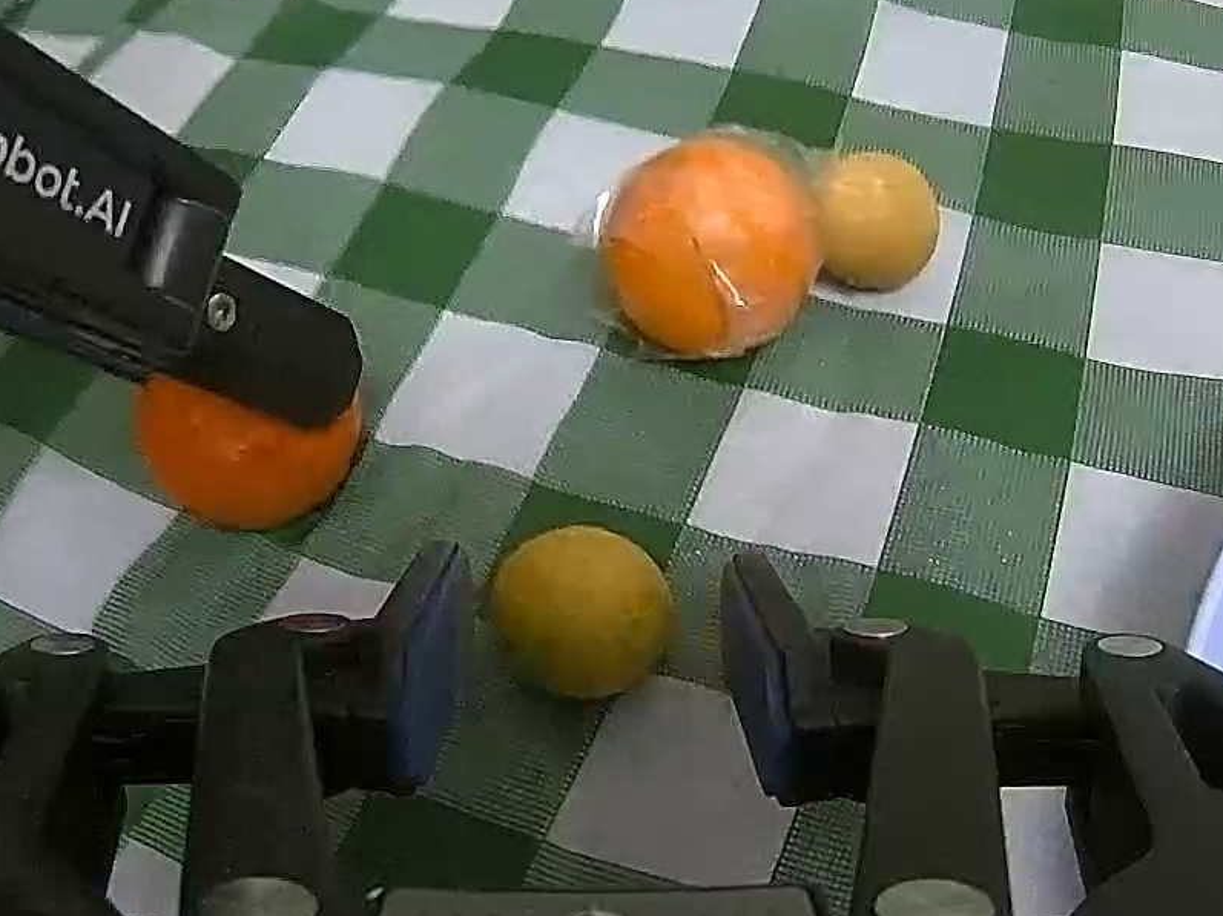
**Question:** is the small yellow fruit at <585, 611> less than 4.9cm across
Write 1 for yes and 0 for no.
**Answer:** 1

**Question:** On screen, must the plastic-wrapped orange at <708, 247> move down or up to reach the small yellow fruit at <585, 611>?
**Answer:** Down

